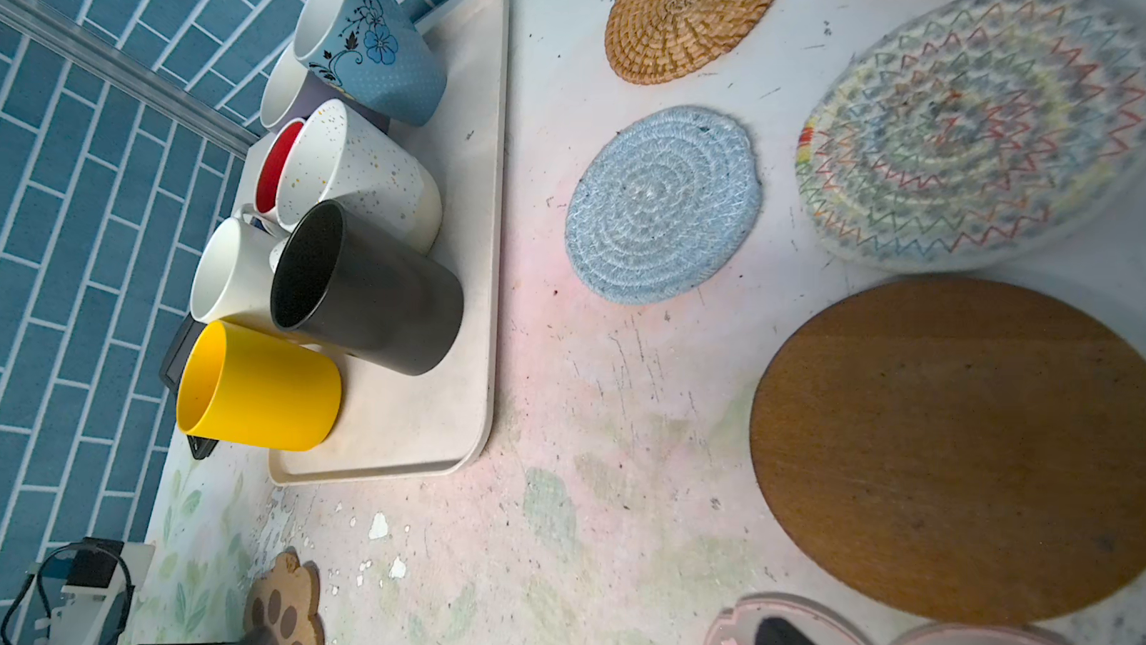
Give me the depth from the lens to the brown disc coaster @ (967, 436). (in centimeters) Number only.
16.0
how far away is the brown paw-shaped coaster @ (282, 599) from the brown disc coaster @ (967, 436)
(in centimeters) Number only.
44.1
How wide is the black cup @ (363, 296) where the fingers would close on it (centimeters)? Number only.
7.1
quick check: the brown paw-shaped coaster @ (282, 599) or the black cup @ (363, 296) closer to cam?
black cup
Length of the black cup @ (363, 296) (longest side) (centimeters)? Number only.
12.6
